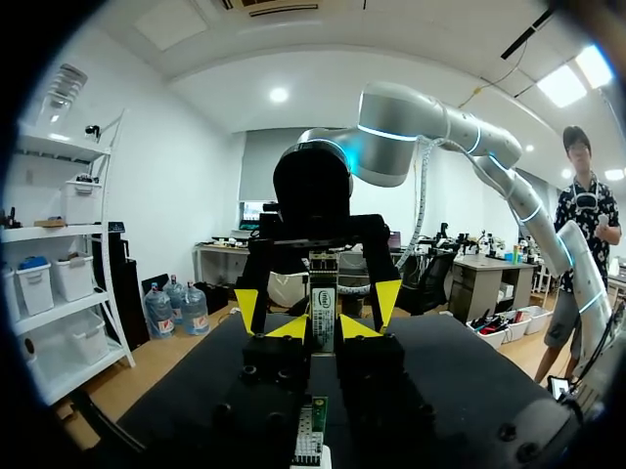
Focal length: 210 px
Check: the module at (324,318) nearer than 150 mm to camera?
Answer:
Yes.
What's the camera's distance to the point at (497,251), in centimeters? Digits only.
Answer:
210.3
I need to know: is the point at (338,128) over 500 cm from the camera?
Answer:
No.
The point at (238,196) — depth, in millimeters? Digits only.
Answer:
3208
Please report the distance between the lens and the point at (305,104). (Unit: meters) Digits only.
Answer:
2.182
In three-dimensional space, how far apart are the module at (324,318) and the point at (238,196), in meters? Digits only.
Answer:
3.499
